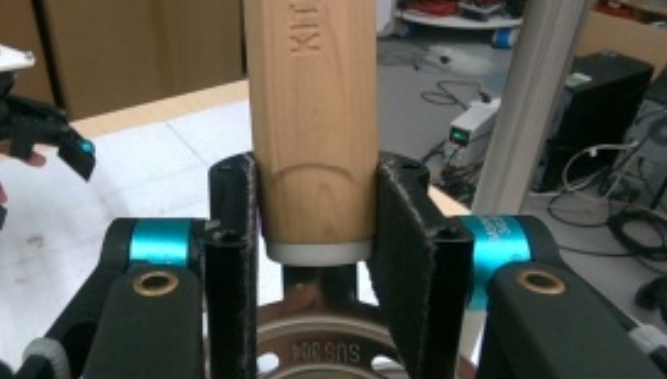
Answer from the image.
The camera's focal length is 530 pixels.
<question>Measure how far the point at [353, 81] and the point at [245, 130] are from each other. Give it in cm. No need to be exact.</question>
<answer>61 centimetres</answer>
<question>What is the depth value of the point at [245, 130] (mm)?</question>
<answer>694 millimetres</answer>
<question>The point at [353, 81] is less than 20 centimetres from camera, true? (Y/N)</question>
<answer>Y</answer>
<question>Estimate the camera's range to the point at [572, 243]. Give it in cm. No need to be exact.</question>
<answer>162 centimetres</answer>
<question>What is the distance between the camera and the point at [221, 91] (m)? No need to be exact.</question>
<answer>0.81 metres</answer>
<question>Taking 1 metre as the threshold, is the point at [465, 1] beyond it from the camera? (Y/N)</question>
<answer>Y</answer>
